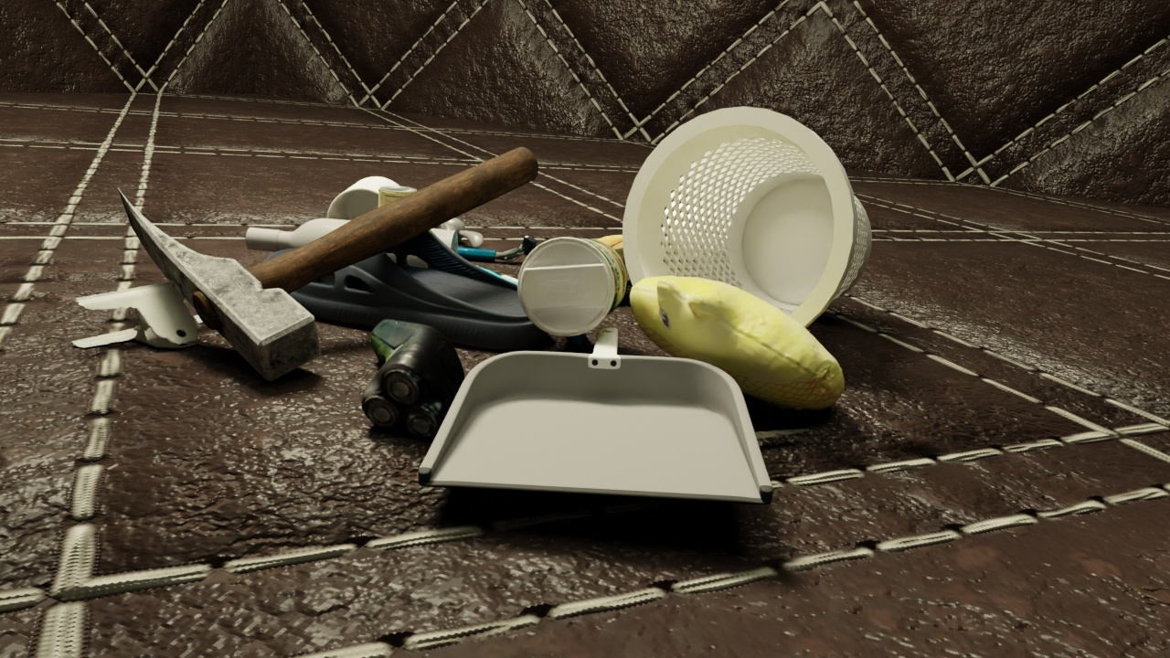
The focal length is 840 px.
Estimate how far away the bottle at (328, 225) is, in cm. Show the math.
Endpoints: (248, 228), (451, 246)
Physical size ≈ 19.5 cm
Size in the image = √((451 − 248)² + (246 − 228)²) = 204 px
Depth = focal length × physical size ÷ size in the image = 840 × 19.5 ÷ 204 = 80.3 cm
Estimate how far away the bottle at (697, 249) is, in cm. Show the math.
Endpoints: (664, 250), (726, 257)
Physical size ≈ 7.4 cm
Size in the image = √((726 − 664)² + (257 − 250)²) = 62 px
Depth = focal length × physical size ÷ size in the image = 840 × 7.4 ÷ 62 = 100.3 cm
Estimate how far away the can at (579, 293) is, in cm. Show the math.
Endpoints: (517, 287), (626, 286)
Physical size ≈ 8.1 cm
Size in the image = √((626 − 517)² + (287 − 286)²) = 109 px
Depth = focal length × physical size ÷ size in the image = 840 × 8.1 ÷ 109 = 62.4 cm
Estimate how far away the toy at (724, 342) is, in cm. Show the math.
Endpoints: (634, 284), (842, 393)
Physical size ≈ 16.6 cm
Size in the image = √((842 − 634)² + (393 − 284)²) = 235 px
Depth = focal length × physical size ÷ size in the image = 840 × 16.6 ÷ 235 = 59.3 cm
